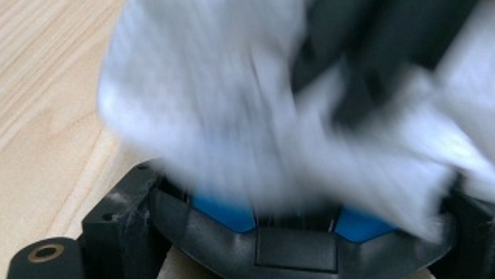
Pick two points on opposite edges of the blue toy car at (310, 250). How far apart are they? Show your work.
True size ≈ 5.4 cm
Opposite edges: (153, 225), (422, 268)
Size in the image = √((422 - 153)² + (268 - 225)²) = 272 px
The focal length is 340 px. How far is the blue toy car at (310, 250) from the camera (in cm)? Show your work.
Distance = focal length · true size / size in the image = 340 · 5.4 / 272 = 6.8 cm
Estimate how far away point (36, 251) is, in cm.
5.9
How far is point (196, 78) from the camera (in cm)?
7.3
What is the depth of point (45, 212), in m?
0.113
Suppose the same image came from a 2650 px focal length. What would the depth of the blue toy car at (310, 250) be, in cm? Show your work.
Distance = focal length · true size / size in the image = 2650 · 5.4 / 272 = 52.6 cm
